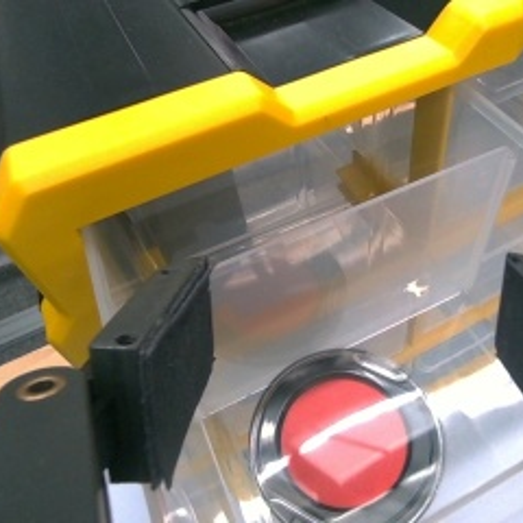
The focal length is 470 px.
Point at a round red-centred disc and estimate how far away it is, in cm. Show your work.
Location: (343, 428)
Opposite edges: (291, 460), (403, 423)
Apparent size = sqrt((403 - 291)^2 + (460 - 423)^2) = 118 px
Physical size ≈ 3.8 cm
Depth = focal length * physical size / apparent size = 470 * 3.8 / 118 = 15.1 cm
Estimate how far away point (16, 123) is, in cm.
11.7
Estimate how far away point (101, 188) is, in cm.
11.0
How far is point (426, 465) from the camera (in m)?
0.14
